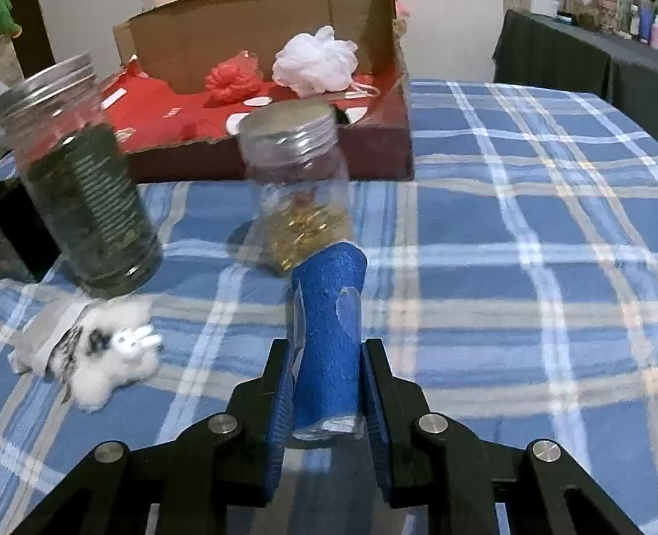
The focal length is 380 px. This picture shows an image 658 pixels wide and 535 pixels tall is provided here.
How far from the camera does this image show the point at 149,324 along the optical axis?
0.167 metres

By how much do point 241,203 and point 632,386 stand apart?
237 millimetres

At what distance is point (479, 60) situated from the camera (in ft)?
3.563

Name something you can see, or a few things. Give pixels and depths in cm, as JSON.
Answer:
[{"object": "blue foam roll", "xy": [329, 334], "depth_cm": 11.2}]

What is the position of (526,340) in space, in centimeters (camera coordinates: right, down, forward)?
(8.2, 3.1, 14.0)

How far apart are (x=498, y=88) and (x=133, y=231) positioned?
1.352 feet

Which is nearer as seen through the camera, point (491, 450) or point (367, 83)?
point (491, 450)

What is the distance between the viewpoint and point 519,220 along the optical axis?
0.645ft

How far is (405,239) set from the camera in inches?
7.72

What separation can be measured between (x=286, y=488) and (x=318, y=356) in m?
0.051

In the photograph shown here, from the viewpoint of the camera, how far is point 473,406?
0.125 metres

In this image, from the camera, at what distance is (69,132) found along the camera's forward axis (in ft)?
0.436

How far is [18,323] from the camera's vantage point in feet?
0.580

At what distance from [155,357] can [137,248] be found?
2.65 inches

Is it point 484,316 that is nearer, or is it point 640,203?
point 484,316

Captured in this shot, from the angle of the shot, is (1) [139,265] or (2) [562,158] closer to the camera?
(1) [139,265]

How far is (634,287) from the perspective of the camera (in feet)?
0.480

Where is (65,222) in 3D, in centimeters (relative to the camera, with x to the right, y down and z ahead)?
(-13.2, -2.2, 15.4)
